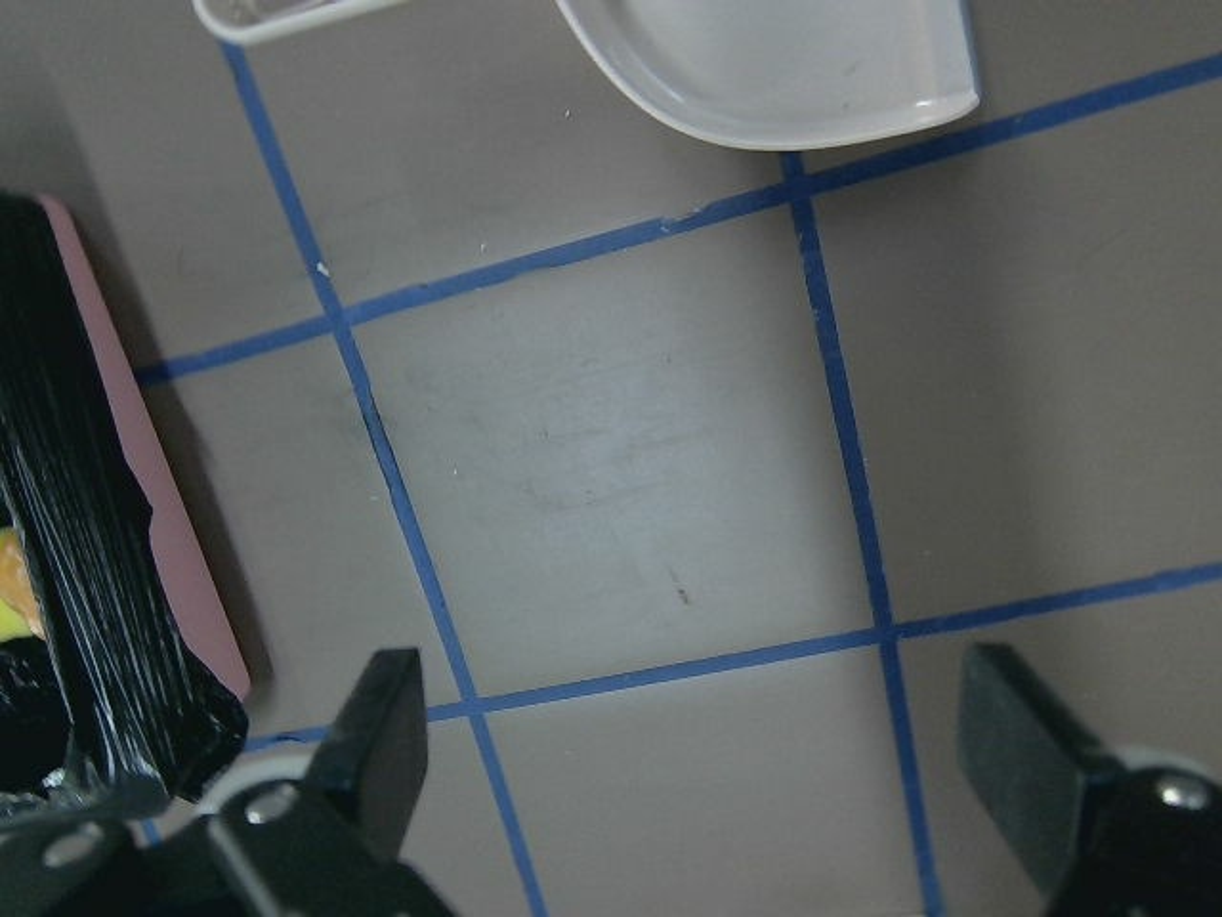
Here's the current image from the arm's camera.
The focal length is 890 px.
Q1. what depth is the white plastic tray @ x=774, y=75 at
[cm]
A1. 39.7 cm

